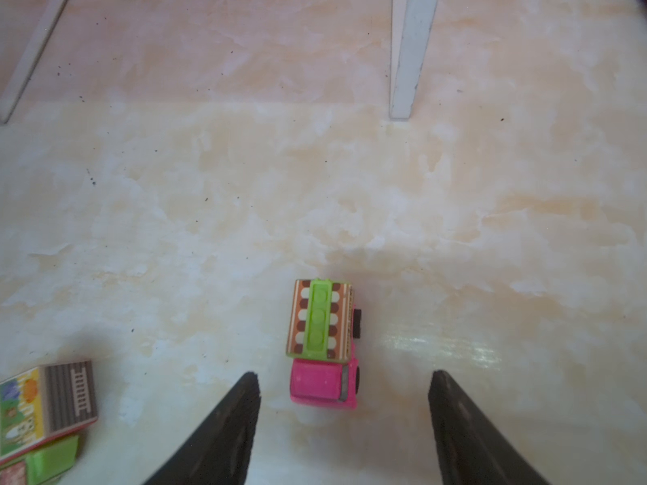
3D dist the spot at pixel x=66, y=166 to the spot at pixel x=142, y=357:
0.135 m
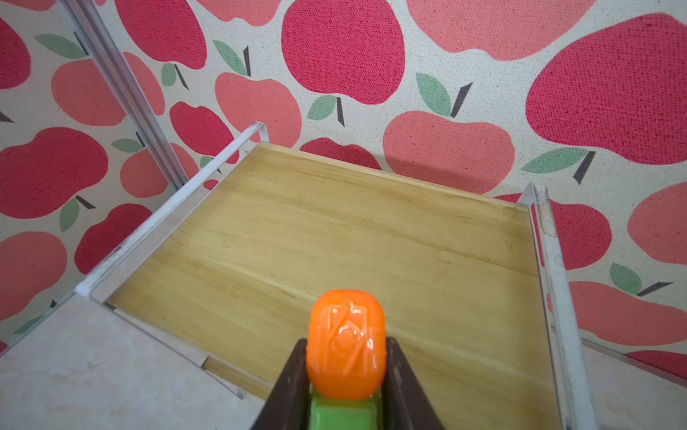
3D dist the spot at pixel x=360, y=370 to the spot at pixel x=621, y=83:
0.380 m
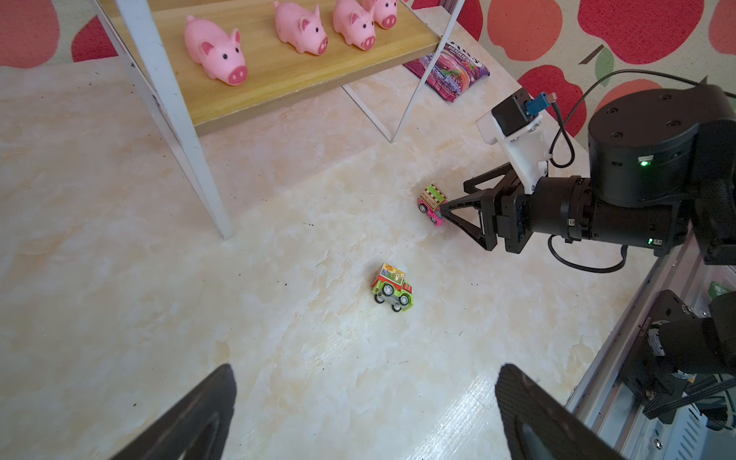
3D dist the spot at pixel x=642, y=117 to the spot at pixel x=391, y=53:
0.215 m
